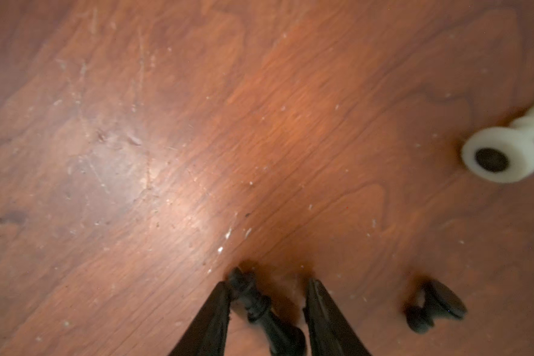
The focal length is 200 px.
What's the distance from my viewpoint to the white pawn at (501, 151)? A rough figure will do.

74 mm from the camera.

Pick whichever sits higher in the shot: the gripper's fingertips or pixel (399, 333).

In the shot, the gripper's fingertips appear higher than pixel (399, 333).

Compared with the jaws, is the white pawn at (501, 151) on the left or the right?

From what I can see, right.

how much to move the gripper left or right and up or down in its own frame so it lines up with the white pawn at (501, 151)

It's 83 mm right and 63 mm up.

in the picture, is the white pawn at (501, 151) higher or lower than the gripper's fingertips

In the picture, the white pawn at (501, 151) appears higher than the gripper's fingertips.

